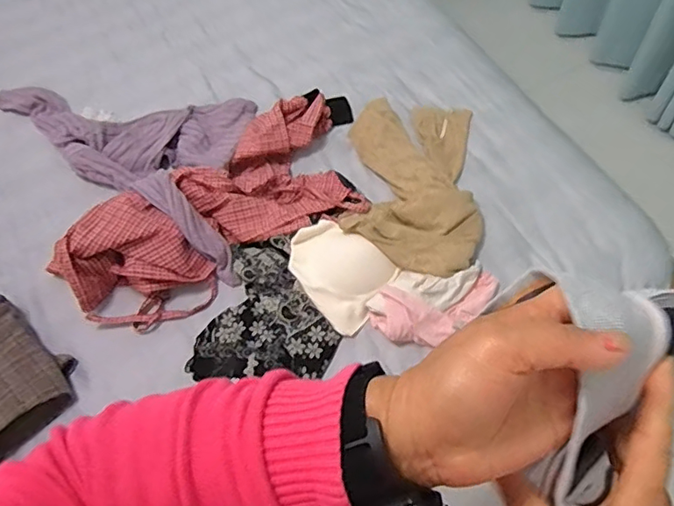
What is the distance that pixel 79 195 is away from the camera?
43.19 inches

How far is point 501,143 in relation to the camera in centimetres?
105.6

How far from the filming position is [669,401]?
0.26 m

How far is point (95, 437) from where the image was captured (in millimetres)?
301

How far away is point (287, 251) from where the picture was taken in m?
0.96

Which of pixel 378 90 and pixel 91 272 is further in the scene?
pixel 378 90

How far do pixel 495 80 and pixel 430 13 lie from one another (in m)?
0.26

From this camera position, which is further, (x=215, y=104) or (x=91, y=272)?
(x=215, y=104)

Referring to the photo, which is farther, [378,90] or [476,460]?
[378,90]

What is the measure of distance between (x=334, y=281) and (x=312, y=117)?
0.38m

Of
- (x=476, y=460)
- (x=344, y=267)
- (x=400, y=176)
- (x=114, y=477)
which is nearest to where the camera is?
(x=476, y=460)

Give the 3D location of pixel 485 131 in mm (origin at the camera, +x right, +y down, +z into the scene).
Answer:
(299, -242, 1075)

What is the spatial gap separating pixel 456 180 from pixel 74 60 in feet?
3.20

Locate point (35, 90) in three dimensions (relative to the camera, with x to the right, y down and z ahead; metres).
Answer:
(-0.694, -0.375, 1.280)

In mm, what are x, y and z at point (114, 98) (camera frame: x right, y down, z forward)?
(-511, -356, 1270)

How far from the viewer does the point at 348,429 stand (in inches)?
10.03

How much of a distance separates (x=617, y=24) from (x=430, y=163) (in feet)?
3.51

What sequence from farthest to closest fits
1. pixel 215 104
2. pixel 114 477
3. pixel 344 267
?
pixel 215 104
pixel 344 267
pixel 114 477

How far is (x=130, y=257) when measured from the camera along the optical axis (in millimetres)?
942

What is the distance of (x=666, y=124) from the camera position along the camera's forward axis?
1.58m

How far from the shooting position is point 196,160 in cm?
109.7

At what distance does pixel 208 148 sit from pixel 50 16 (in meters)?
0.72

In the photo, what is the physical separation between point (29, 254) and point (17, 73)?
54.1cm
